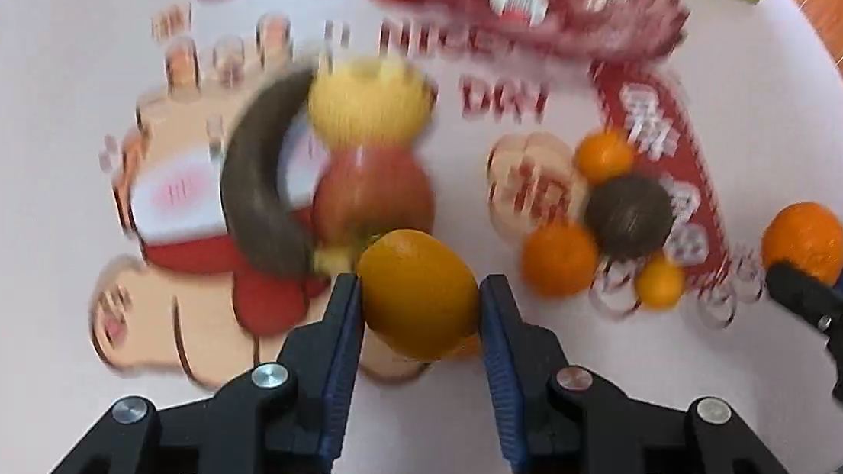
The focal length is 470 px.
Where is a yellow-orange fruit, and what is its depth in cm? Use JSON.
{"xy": [417, 291], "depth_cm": 11.3}
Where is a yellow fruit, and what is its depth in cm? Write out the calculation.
Location: (368, 104)
Edge pixels: (307, 106), (434, 97)
Size in the image = sqrt((434 - 307)^2 + (106 - 97)^2) = 127 px
Physical size ≈ 7.4 cm
Depth = focal length * physical size / size in the image = 470 * 7.4 / 127 = 27.4 cm
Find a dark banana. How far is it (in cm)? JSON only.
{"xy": [257, 181], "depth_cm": 24.9}
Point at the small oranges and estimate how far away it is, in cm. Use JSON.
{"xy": [558, 257], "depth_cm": 24.9}
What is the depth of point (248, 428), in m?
0.059
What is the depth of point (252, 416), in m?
0.062
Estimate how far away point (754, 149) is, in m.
0.369
